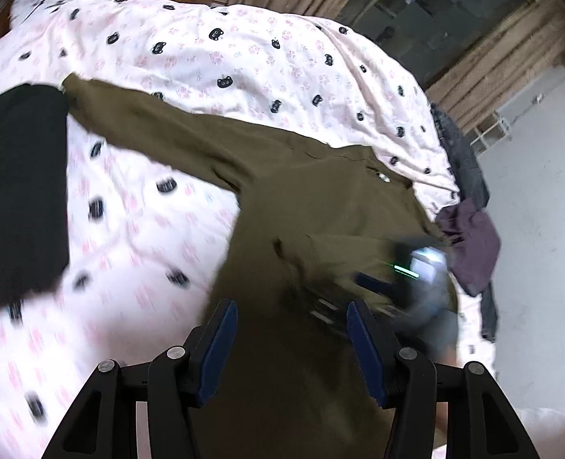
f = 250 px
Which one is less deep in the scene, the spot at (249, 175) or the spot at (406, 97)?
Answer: spot at (249, 175)
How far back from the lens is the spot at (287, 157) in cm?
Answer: 46.2
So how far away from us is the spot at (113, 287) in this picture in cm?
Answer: 23.6
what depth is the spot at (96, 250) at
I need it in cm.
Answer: 24.2
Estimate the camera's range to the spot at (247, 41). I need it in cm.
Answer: 41.1
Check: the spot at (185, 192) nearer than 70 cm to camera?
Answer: Yes
